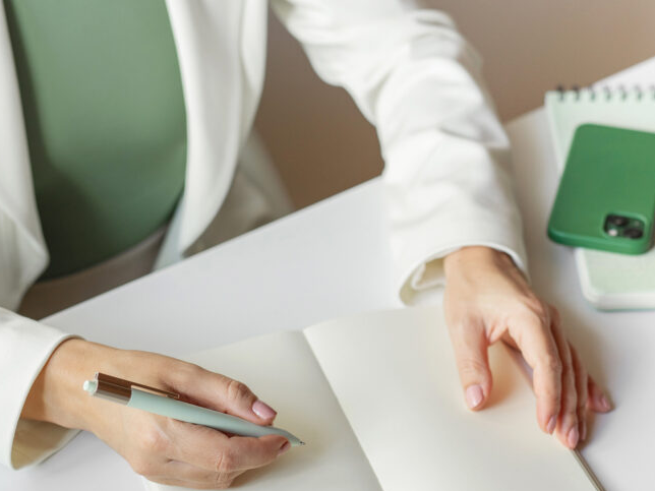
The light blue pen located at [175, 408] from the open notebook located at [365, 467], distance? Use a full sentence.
Taking depth into account, the light blue pen located at [175, 408] and the open notebook located at [365, 467] are 5.3 inches apart.

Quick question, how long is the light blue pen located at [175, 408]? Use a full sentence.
The actual length of the light blue pen located at [175, 408] is close to 5.1 inches.

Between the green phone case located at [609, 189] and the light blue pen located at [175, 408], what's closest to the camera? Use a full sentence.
From the camera's viewpoint, the closer of the green phone case located at [609, 189] and the light blue pen located at [175, 408] is the light blue pen.

